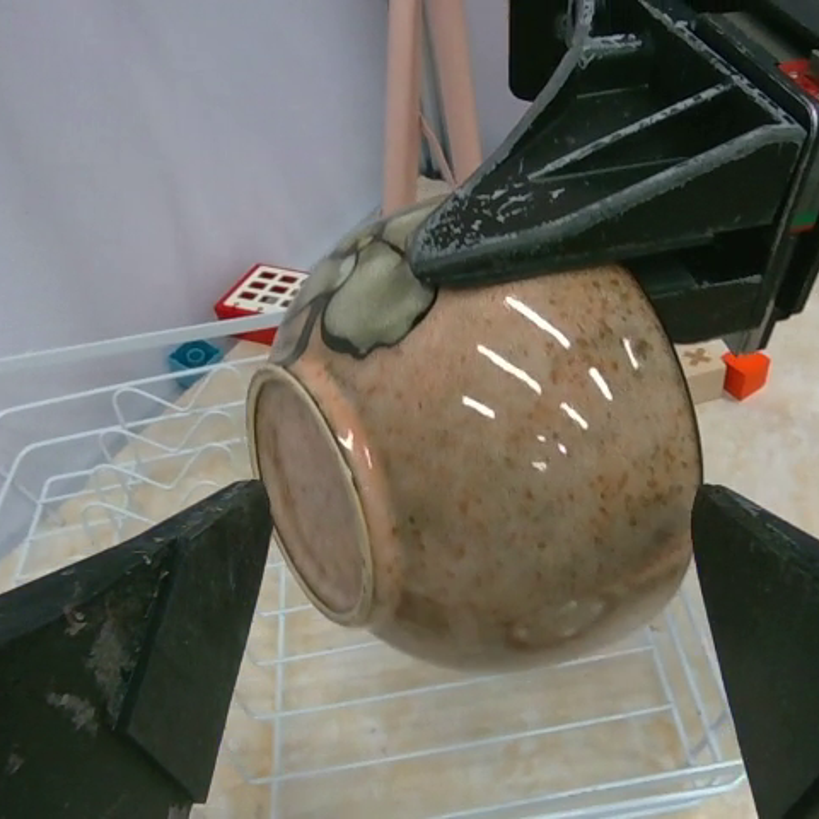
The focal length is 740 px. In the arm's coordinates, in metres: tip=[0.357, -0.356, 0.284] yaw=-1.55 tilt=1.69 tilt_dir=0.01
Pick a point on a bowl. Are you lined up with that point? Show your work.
Bowl: pixel (507, 461)
Going straight down, the gripper lands at: (474, 505)
Gap right in the picture ≈ 0.008 m
Gap up in the picture ≈ 0.002 m
Picture right, in the arm's axes = (cos(yaw), sin(yaw)) = (cos(-1.55), sin(-1.55)) = (0.021, -1.000)
Picture up, in the arm's axes = (-sin(yaw), cos(yaw)) = (1.000, 0.021)
Move = gap right × picture right + gap up × picture up = 0.008 × (0.021, -1.000) + 0.002 × (1.000, 0.021) = (0.002, -0.008) m
Target = tip + move = (0.357, -0.356) + (0.002, -0.008) = (0.359, -0.364) m
Length of the move = √(0.002² + (-0.008)²) = 0.008 m
Lined up (within 0.02 m)? 0.008 < 0.02, so yes
